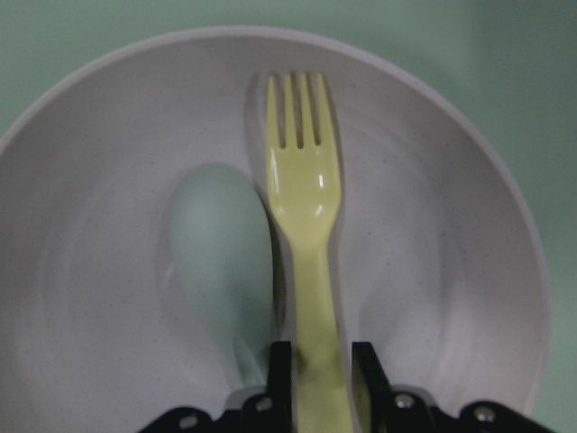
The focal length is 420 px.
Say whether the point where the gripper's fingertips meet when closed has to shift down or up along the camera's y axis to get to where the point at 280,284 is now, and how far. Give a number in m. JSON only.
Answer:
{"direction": "up", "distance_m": 0.033}

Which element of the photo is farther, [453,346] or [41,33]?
[453,346]

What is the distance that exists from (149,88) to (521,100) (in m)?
0.127

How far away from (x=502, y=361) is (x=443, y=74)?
0.110 m

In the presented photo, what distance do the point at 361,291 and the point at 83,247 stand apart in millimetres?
107

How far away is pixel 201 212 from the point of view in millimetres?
147

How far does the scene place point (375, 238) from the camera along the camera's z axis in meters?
0.156

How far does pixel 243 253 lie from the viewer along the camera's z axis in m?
0.146

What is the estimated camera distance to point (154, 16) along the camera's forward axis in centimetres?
14.2

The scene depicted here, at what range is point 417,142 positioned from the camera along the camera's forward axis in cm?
13.8

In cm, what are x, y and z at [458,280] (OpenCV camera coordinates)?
(6.4, 2.4, 16.0)

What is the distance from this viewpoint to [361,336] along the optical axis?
16.5 cm

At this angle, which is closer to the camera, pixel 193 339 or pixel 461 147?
pixel 461 147

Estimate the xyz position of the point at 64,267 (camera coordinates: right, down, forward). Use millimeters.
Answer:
(-86, 19, 159)

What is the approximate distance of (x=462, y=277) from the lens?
0.159m

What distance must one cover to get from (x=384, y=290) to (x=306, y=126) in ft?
0.227

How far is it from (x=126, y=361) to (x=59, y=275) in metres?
0.043

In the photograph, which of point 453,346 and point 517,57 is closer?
point 517,57

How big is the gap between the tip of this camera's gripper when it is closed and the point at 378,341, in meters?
0.025

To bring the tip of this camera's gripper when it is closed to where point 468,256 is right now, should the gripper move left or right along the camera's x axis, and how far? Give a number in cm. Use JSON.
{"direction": "right", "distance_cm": 5.5}

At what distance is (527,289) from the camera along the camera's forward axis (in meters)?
0.154

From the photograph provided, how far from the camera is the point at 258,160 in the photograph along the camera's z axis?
0.489 feet

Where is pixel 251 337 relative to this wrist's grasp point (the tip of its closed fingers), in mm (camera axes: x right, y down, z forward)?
(-26, -14, -8)

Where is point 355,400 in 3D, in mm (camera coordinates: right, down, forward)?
(22, 62, 142)

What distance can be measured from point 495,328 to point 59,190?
17.0 centimetres
